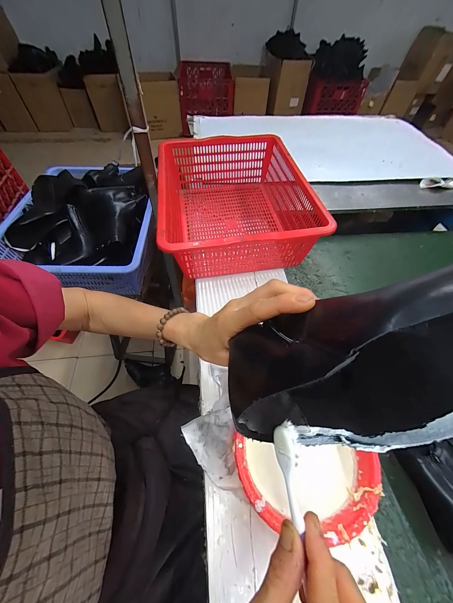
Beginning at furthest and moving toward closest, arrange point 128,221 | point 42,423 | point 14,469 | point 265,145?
point 265,145
point 128,221
point 42,423
point 14,469

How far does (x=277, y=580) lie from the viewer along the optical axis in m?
0.154

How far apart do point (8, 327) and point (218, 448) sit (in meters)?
0.305

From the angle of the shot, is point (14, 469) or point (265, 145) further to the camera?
point (265, 145)

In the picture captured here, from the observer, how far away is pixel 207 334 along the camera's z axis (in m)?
0.249

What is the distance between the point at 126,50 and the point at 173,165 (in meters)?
0.313

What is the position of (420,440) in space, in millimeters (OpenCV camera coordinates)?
(134, 96, 156)

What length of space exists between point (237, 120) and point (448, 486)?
1.480 meters

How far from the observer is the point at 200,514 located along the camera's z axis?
0.381 meters

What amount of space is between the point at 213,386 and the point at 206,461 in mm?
122

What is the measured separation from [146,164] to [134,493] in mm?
672

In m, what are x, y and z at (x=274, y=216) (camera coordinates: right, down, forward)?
(0.151, -0.268, 0.718)

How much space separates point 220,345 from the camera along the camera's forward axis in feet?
0.783

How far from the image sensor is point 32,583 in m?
0.145

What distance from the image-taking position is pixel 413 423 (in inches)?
6.34

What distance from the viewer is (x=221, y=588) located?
0.291m

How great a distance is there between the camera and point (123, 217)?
1.904 feet

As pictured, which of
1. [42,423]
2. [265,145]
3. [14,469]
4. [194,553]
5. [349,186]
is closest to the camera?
[14,469]

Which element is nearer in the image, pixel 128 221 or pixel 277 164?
pixel 128 221

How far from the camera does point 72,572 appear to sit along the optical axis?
7.22 inches

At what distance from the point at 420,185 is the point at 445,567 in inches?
42.41

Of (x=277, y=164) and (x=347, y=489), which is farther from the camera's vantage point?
(x=277, y=164)

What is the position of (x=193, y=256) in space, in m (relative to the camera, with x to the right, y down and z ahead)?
(-0.071, -0.097, 0.489)
